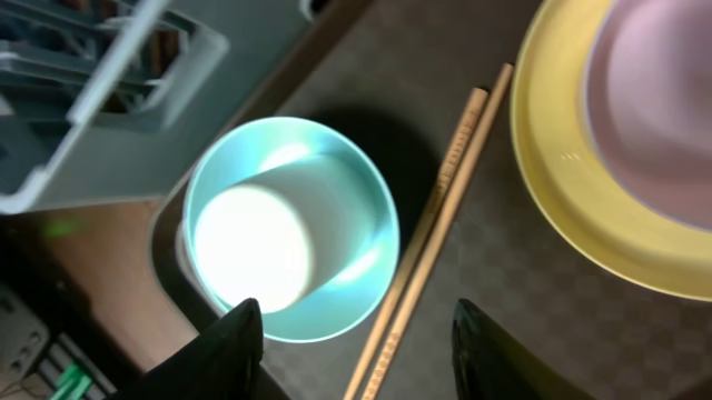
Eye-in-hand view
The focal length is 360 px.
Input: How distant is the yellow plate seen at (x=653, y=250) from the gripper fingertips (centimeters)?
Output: 18
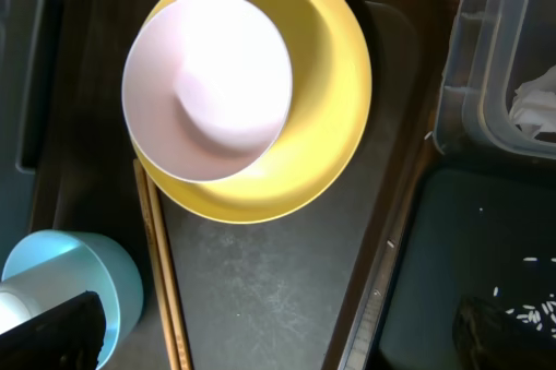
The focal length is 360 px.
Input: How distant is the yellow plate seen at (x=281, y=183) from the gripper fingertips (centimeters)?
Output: 18
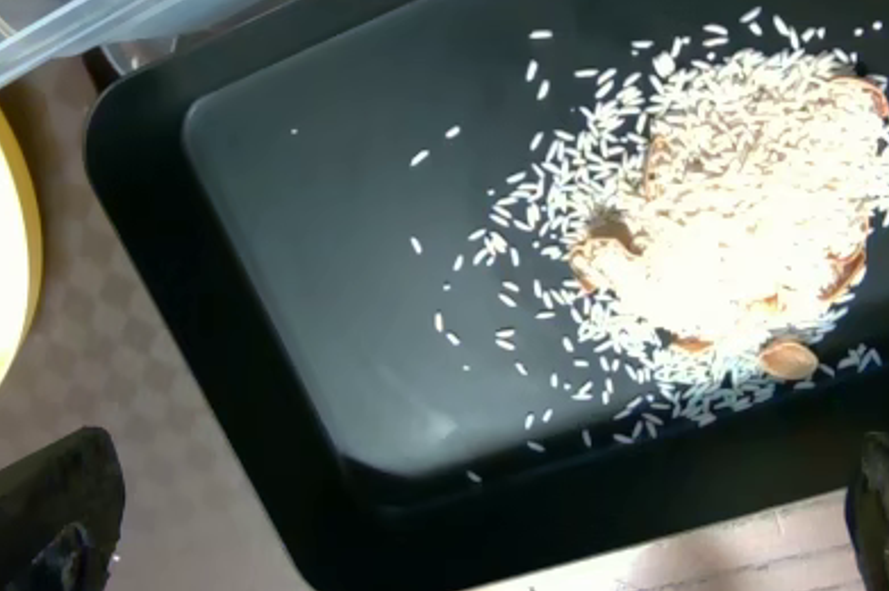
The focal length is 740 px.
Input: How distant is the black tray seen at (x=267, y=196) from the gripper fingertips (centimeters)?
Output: 18
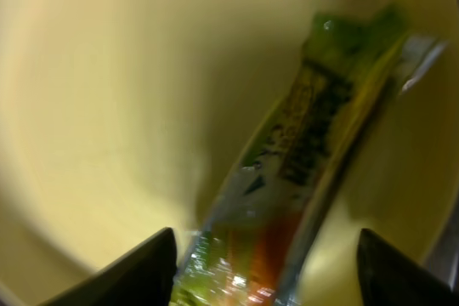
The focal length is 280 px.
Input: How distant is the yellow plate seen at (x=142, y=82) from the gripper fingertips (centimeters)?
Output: 8
